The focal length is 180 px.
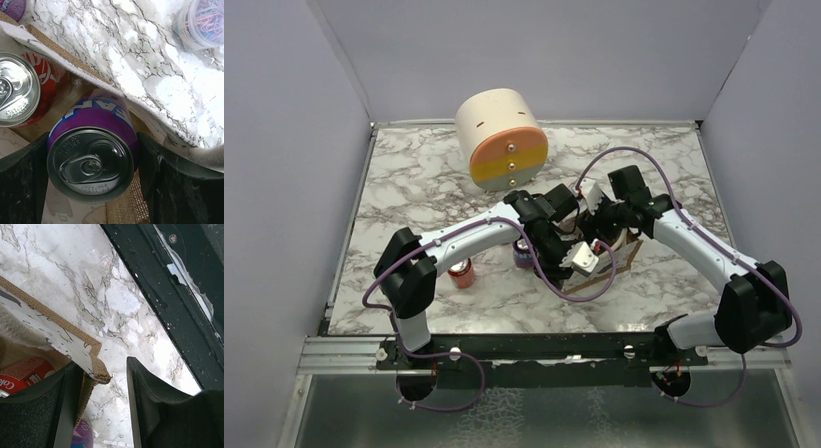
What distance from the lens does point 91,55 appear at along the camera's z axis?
23.1 centimetres

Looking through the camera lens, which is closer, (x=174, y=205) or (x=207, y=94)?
(x=174, y=205)

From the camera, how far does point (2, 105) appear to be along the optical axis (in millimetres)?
122

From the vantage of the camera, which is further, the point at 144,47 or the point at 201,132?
the point at 201,132

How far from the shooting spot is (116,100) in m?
0.15

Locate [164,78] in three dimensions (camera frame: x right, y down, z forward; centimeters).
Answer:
(6.9, -4.4, 24.5)

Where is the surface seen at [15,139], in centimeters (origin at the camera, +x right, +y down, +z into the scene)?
(-12.0, 3.4, 22.0)

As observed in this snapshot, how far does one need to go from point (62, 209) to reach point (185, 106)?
197 millimetres

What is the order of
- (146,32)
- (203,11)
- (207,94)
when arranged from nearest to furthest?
(203,11) < (146,32) < (207,94)

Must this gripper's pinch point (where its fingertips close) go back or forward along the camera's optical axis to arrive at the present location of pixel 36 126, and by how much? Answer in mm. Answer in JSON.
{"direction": "forward", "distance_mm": 94}

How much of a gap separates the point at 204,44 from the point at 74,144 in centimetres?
17.5

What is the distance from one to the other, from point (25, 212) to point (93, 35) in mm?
202

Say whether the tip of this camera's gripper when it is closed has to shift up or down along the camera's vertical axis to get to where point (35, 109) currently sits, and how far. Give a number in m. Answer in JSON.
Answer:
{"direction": "up", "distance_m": 0.020}

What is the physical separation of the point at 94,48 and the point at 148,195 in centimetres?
18.2

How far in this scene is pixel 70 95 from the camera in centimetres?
23.8

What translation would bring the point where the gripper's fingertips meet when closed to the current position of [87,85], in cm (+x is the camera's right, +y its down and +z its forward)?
(-1.8, -5.3, 8.7)

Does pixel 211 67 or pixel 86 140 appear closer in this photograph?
pixel 86 140

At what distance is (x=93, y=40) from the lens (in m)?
0.23

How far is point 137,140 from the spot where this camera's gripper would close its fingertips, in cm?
4.1

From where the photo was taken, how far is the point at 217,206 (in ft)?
0.17

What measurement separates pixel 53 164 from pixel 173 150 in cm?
7.3

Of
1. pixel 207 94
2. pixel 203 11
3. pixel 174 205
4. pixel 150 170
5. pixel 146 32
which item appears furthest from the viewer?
pixel 207 94

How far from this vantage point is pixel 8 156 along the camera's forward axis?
0.09m

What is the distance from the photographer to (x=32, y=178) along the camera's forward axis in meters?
0.09

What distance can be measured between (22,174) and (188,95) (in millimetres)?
229

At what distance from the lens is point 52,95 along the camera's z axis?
139 millimetres

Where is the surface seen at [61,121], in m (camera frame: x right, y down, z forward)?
(-0.031, 0.006, 0.113)
